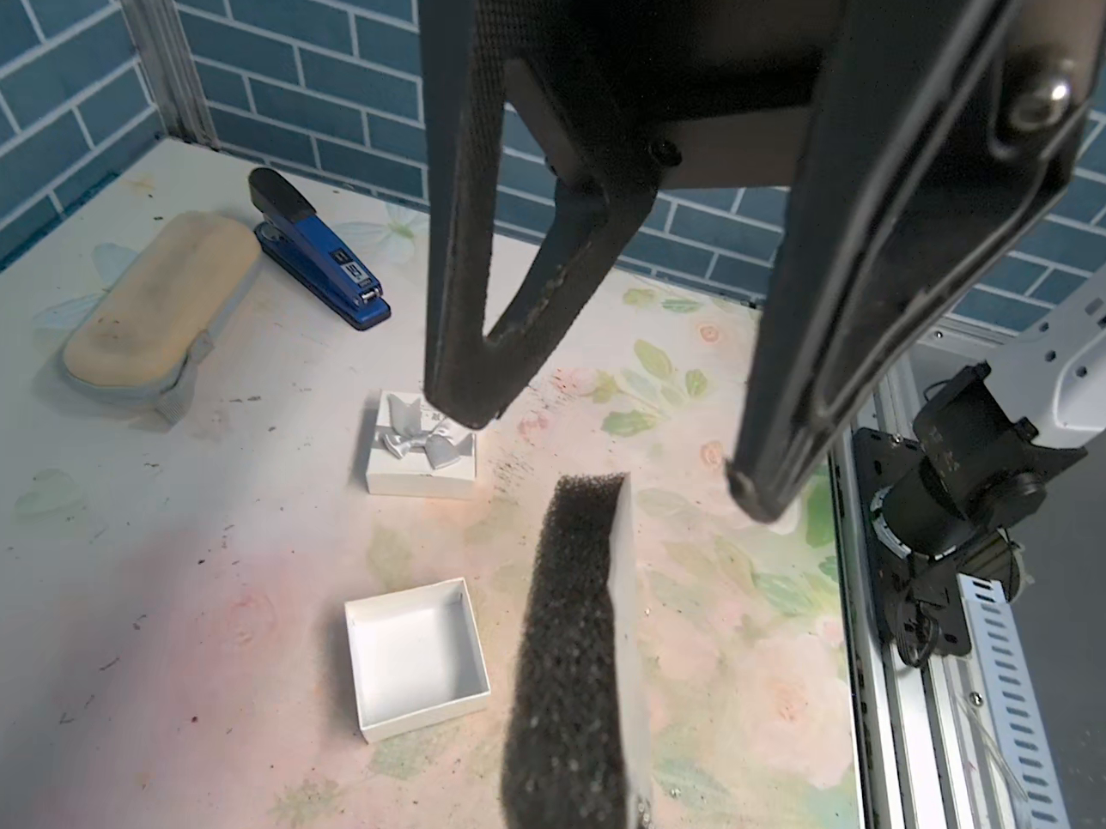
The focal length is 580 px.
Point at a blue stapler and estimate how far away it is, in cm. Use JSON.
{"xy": [297, 240], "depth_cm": 48.8}
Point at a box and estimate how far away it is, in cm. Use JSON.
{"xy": [412, 633], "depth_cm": 36.6}
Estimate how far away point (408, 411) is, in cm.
42.6
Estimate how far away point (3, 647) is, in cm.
32.1
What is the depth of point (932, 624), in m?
0.420
